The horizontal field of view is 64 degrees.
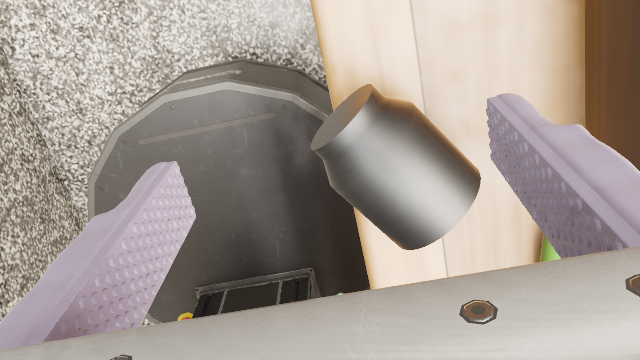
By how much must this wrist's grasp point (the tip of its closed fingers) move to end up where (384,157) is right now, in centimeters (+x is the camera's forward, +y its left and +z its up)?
(9.4, -3.0, 0.5)

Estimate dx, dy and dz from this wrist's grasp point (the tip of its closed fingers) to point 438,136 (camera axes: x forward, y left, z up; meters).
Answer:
(0.113, -0.064, 0.018)

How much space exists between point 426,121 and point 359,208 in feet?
0.211

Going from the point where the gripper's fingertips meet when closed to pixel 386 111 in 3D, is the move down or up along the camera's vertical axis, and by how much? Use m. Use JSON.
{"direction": "up", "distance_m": 0.031}

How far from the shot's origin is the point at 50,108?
1153 millimetres

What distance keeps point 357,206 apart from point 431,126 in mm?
64

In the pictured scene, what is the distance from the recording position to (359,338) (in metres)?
0.067

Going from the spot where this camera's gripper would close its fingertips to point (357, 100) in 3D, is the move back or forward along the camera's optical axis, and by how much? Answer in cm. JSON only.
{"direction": "forward", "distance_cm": 11.6}

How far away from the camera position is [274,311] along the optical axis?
0.250ft

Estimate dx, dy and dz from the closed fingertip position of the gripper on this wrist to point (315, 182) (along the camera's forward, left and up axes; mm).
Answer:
(758, 13, -12)

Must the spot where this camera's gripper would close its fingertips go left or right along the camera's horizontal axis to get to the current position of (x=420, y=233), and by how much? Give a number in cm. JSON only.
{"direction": "right", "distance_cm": 5.4}

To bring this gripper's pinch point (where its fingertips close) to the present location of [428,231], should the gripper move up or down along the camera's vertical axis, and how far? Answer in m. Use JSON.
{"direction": "down", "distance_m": 0.037}

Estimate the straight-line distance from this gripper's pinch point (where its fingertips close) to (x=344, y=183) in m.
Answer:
0.110

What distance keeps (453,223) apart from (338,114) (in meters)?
0.094

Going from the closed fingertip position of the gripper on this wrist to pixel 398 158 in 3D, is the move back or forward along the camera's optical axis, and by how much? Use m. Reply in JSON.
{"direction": "forward", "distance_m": 0.096}

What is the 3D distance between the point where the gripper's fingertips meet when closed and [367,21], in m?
0.161

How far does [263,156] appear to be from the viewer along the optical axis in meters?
0.924

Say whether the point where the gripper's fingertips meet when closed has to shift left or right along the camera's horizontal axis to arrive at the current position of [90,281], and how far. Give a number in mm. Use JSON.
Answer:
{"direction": "left", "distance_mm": 59}

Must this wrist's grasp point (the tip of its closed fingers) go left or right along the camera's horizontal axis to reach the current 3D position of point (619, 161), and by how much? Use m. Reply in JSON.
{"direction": "right", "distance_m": 0.062}

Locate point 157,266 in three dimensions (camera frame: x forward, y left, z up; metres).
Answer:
(0.157, 0.049, -0.026)
